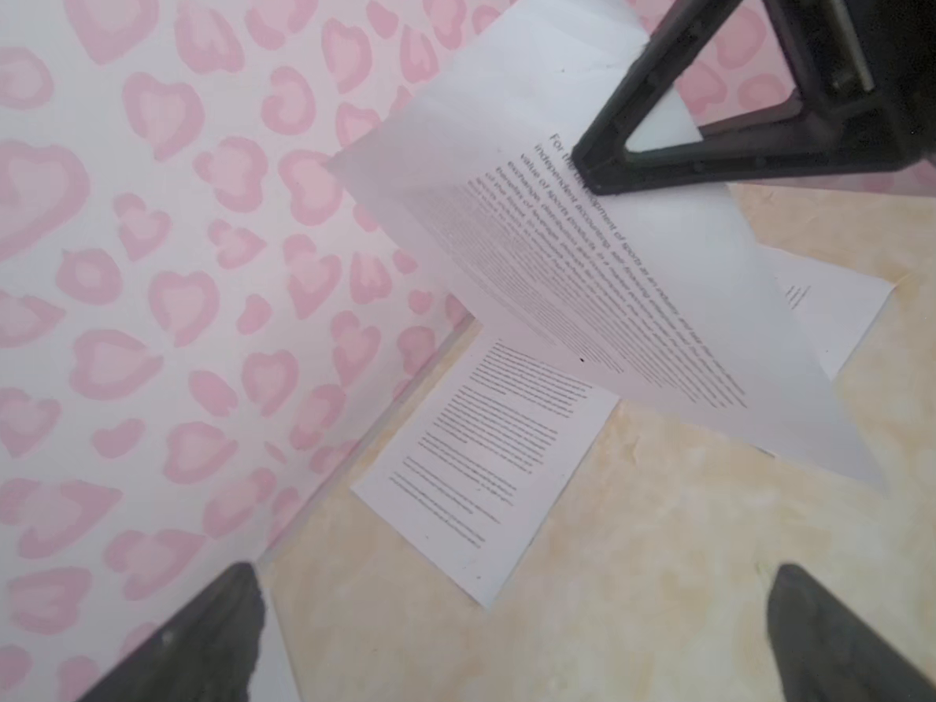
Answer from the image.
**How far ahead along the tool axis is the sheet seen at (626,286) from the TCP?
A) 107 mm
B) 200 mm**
A)

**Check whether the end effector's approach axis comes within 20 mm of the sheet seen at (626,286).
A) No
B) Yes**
A)

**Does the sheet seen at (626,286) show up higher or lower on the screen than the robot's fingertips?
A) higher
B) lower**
A)

